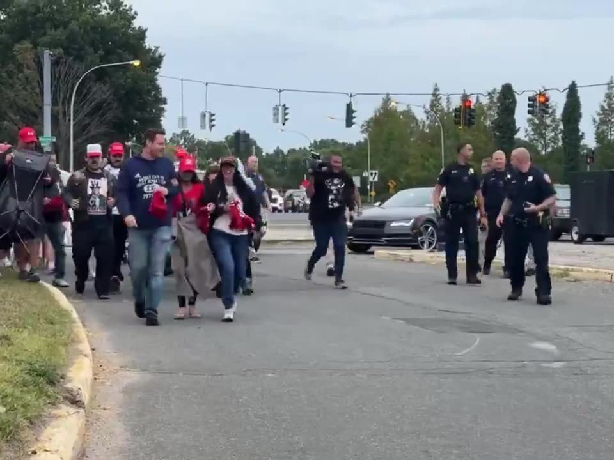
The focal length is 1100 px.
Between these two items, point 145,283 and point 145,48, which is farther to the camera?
point 145,48

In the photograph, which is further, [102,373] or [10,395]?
[102,373]

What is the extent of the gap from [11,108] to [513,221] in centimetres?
4601

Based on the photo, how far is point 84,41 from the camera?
60.2m

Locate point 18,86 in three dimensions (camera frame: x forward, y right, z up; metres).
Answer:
(53.37, -14.00, 6.98)

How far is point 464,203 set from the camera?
47.8 ft

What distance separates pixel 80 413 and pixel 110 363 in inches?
88.1

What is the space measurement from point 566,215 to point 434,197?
55.8ft

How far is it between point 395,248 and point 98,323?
14.2 metres

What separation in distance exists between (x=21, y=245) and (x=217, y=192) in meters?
3.34

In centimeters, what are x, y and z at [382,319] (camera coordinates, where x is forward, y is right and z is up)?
(1091, 74, -88)

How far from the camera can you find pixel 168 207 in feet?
33.2

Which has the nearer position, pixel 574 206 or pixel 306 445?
pixel 306 445

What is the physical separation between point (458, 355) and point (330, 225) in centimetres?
554

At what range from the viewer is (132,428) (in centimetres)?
634

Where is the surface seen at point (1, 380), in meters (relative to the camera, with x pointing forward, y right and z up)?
(6.37, -1.77, -0.87)

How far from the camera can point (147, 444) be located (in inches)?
235

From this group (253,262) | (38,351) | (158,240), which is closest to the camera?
(38,351)

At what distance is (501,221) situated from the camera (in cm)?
1300

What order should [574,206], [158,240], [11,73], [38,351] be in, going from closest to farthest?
[38,351], [158,240], [574,206], [11,73]

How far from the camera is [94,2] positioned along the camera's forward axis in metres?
64.2

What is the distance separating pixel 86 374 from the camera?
23.7 feet

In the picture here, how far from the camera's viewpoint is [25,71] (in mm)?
54030
